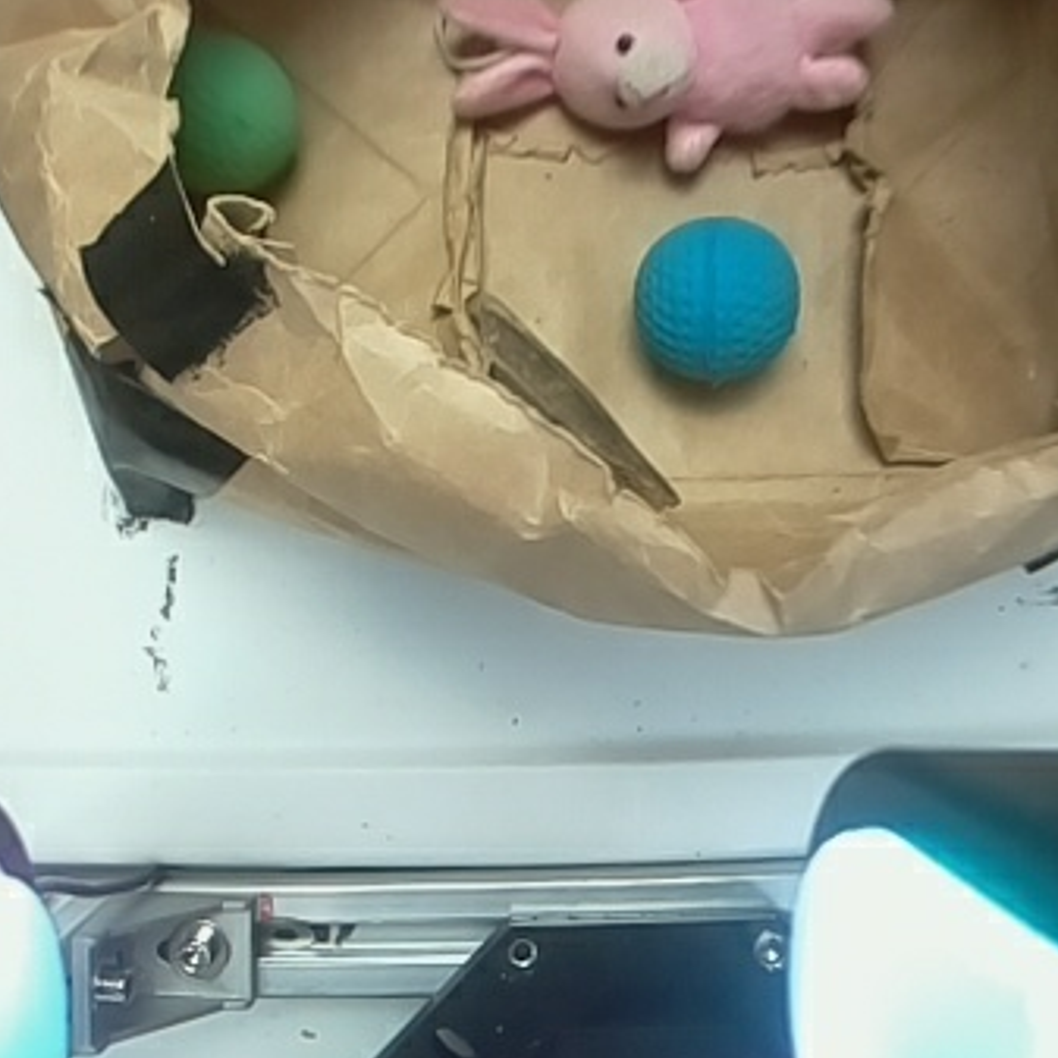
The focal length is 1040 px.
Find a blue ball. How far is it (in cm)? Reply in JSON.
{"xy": [720, 280], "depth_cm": 23.9}
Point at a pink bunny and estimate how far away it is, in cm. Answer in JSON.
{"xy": [720, 48], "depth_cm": 24.9}
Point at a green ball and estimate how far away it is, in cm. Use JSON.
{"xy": [237, 95], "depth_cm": 25.9}
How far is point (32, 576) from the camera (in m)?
0.28
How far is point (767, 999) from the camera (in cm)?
23.7
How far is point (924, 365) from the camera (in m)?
0.26
